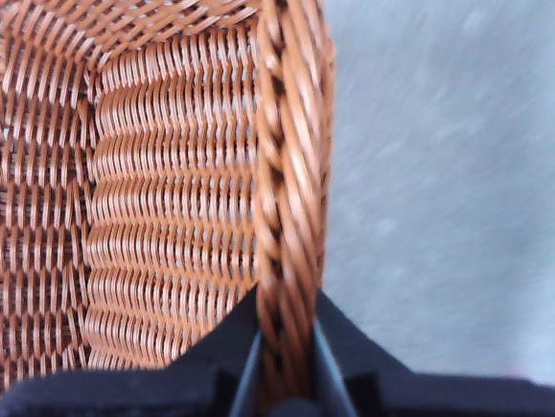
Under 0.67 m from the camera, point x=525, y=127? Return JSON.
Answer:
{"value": true}
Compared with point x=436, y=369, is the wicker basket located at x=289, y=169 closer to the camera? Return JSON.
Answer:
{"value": true}
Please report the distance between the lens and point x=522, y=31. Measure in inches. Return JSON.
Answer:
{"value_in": 12.8}
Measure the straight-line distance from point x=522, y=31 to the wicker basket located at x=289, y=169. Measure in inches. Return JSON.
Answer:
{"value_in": 12.9}
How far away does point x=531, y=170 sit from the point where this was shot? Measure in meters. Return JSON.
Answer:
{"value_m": 0.302}
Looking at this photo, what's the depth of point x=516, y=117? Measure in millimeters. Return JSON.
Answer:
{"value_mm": 313}
